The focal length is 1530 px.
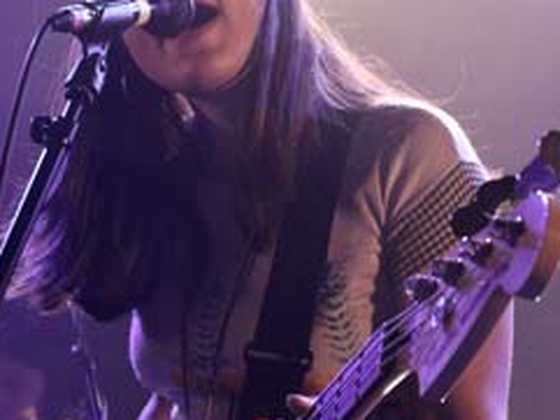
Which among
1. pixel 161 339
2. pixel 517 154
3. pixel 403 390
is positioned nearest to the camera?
pixel 403 390

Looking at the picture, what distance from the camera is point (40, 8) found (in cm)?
553

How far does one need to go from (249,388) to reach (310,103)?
1.70ft

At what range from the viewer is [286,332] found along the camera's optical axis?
2.10 m

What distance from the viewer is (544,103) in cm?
532

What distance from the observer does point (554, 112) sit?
532 centimetres

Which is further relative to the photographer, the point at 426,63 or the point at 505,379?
the point at 426,63

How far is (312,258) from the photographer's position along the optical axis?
214cm

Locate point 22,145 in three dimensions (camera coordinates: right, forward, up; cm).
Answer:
(-92, 556, 23)

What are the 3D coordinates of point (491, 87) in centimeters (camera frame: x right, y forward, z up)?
(74, 536, 43)

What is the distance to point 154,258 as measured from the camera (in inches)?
99.2

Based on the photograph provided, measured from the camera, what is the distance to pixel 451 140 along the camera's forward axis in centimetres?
217

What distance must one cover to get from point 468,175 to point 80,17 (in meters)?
0.58

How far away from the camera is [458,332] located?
5.17 feet

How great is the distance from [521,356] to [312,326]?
320cm

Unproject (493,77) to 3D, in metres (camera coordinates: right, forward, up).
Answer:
(0.75, 5.36, 0.47)

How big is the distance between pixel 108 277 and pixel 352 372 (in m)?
0.92

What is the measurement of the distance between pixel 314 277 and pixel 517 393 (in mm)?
3218

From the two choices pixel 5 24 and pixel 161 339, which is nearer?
pixel 161 339

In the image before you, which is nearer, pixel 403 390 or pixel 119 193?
pixel 403 390

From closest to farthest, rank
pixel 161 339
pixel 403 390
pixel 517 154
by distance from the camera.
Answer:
pixel 403 390 < pixel 161 339 < pixel 517 154

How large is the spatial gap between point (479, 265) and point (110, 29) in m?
0.82

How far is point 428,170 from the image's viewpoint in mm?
2135
